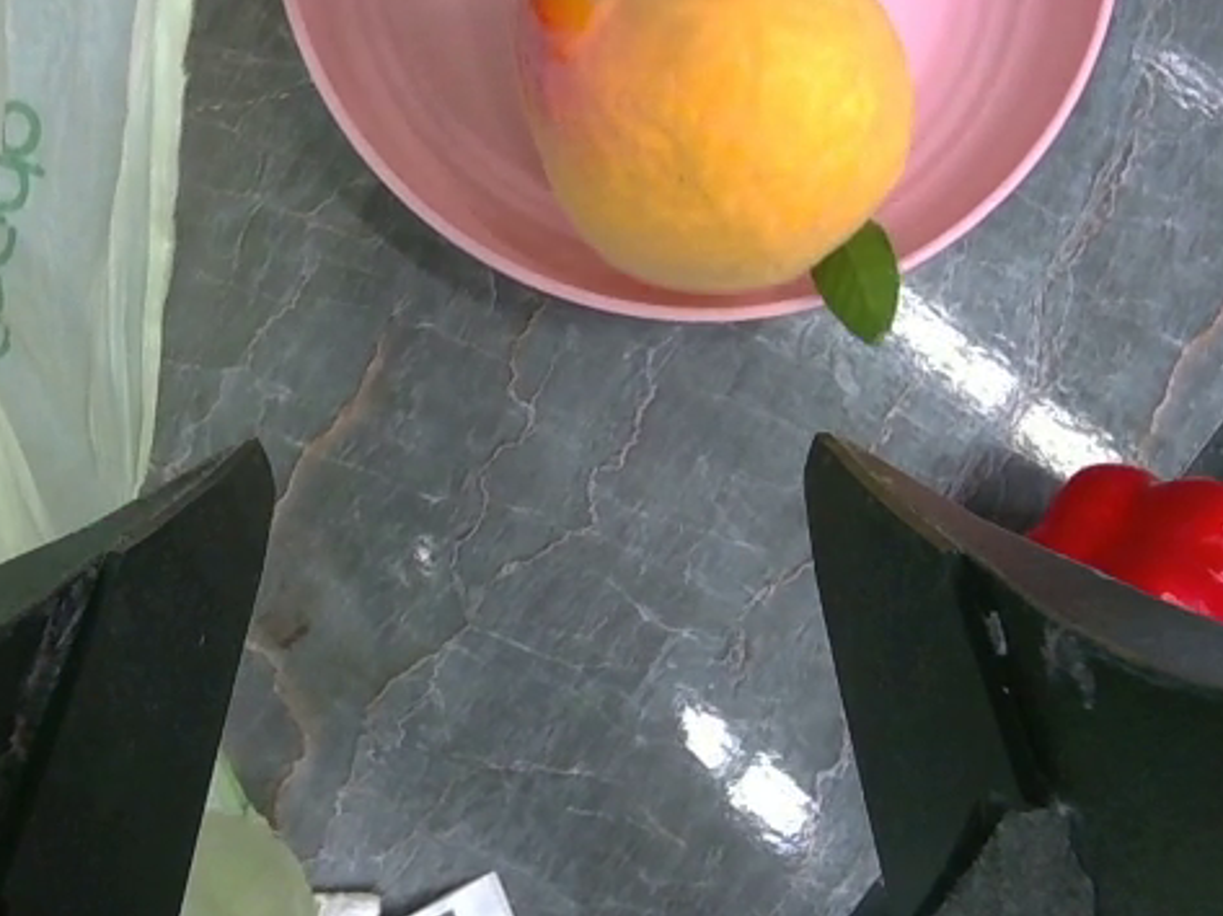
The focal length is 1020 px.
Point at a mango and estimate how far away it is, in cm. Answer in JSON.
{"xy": [714, 65], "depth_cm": 17.5}
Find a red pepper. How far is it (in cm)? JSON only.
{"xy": [1201, 544], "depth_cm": 19.8}
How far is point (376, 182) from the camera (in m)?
0.259
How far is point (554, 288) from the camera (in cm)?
23.0
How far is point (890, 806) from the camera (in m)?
0.115
